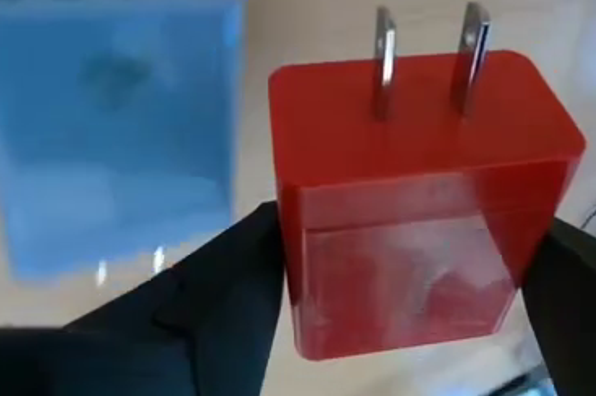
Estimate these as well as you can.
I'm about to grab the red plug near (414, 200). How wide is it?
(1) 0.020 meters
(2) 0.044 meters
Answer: (2) 0.044 meters
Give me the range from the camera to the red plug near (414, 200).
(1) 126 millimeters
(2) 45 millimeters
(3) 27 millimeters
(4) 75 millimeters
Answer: (4) 75 millimeters
